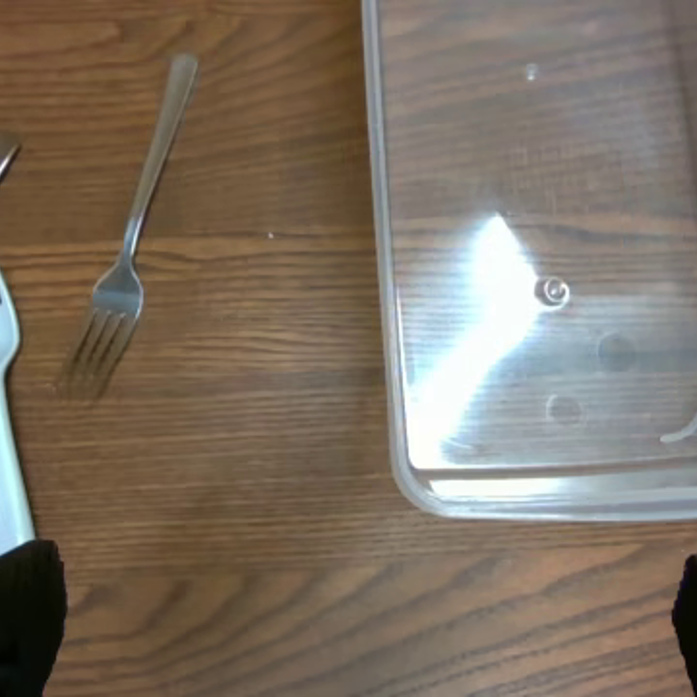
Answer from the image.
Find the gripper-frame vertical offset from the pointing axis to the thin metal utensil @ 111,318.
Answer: Down 45 mm.
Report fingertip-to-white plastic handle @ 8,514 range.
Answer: 245 mm.
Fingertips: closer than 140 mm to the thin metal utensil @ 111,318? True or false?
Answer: False.
